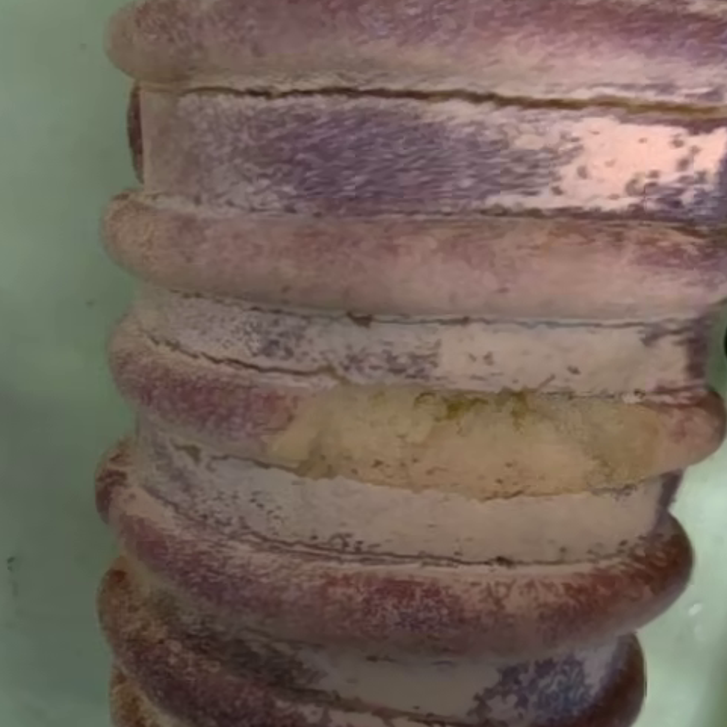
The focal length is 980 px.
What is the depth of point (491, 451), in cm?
9.0
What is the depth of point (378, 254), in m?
0.085
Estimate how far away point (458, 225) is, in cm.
8.4
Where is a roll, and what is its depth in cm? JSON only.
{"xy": [442, 159], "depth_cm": 8.3}
